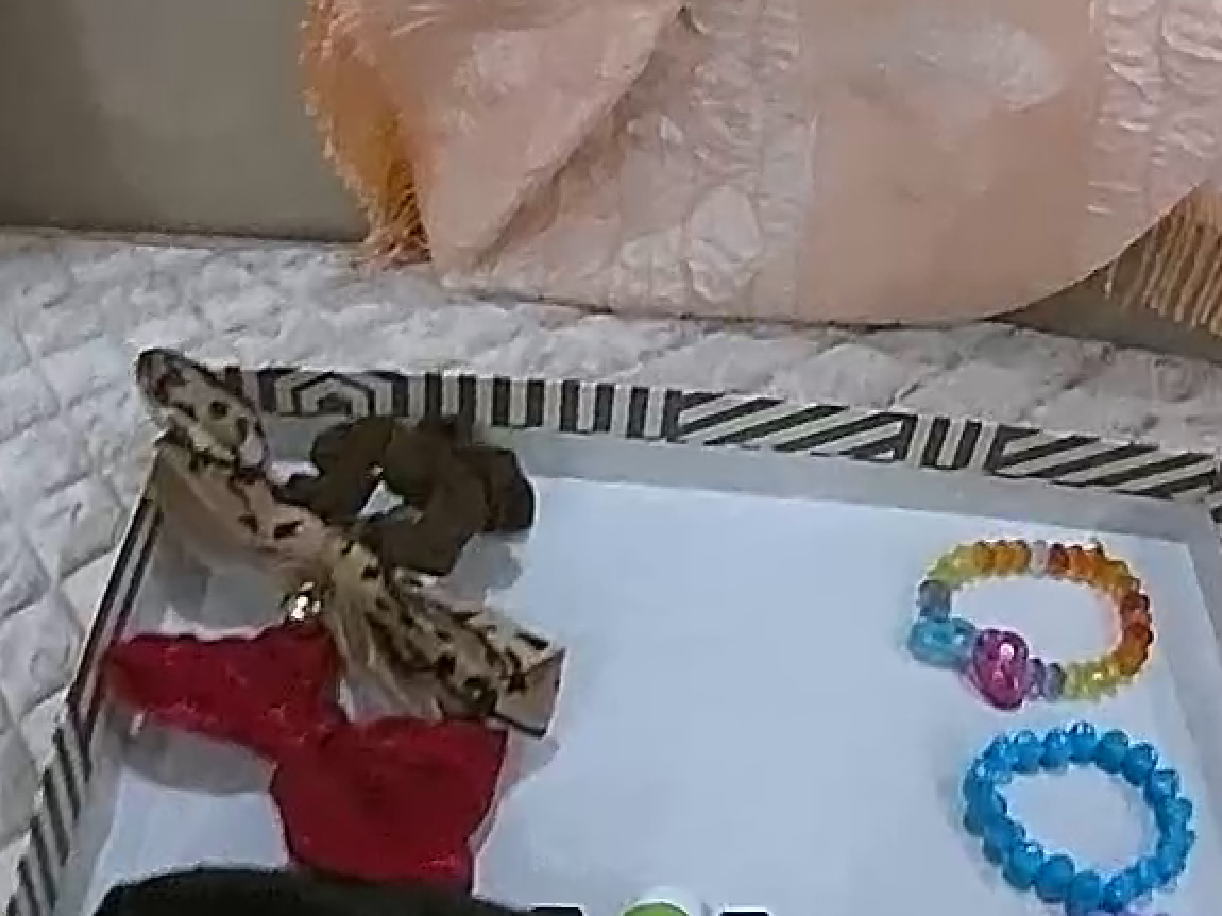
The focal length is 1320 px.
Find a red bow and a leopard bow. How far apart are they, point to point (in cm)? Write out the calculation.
Red bow: pixel (389, 802), depth ~ 30.2 cm
Leopard bow: pixel (400, 630), depth ~ 33.5 cm
Offset across the image ~ 4.1 cm
Depth offset = 33.5 - 30.2 = 3.3 cm
Distance = sqrt(offset across the image**2 + depth offset**2) = sqrt(4.1**2 + 3.3**2) = 5.3 cm
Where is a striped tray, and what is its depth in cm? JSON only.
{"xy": [755, 744], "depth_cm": 35.0}
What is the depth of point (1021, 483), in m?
0.401
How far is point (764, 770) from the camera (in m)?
0.345
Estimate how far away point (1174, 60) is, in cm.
37.6
